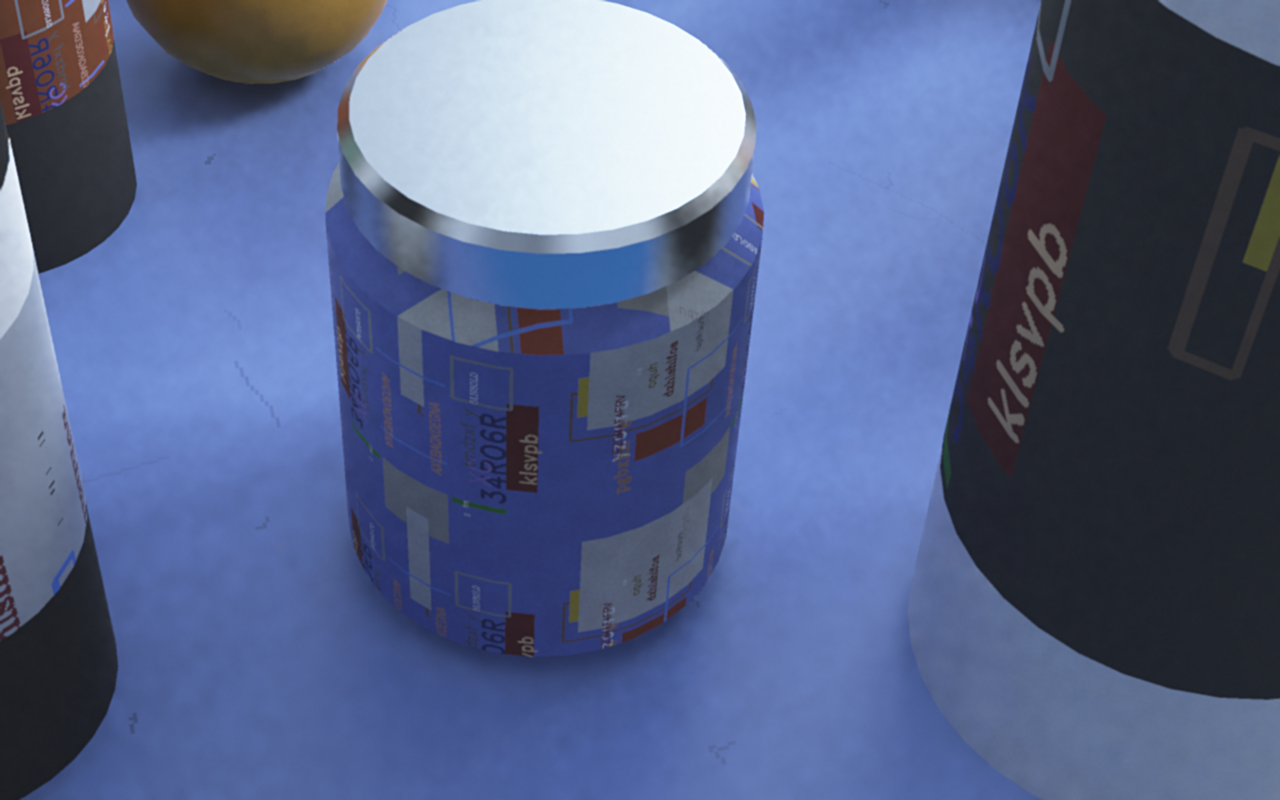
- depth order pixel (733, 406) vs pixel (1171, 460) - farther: pixel (733, 406)
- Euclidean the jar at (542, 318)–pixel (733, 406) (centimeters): 5.2
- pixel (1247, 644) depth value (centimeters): 31.1
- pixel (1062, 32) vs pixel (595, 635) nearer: pixel (1062, 32)
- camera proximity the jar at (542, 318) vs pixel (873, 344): jar at (542, 318)
